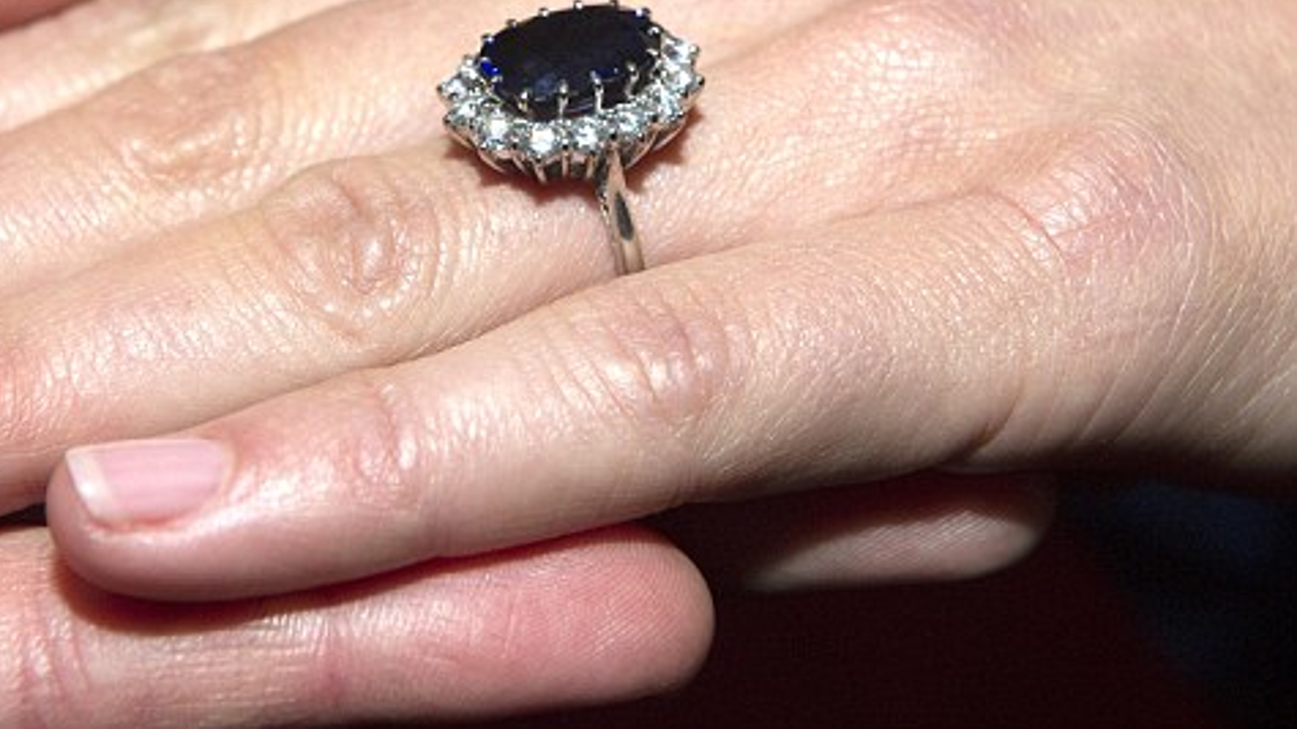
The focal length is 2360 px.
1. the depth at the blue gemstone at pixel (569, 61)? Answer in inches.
7
